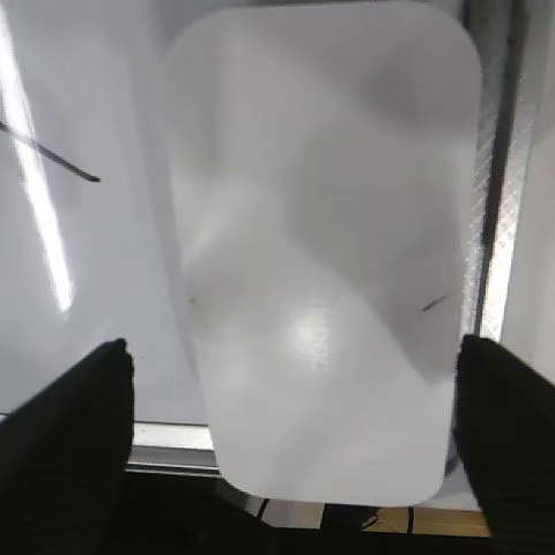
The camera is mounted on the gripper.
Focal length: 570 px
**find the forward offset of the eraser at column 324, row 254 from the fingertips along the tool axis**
0.010 meters

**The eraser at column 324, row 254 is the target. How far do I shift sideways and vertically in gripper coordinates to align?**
right 0.007 meters / up 0.024 meters

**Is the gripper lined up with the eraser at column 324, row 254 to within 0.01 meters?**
no

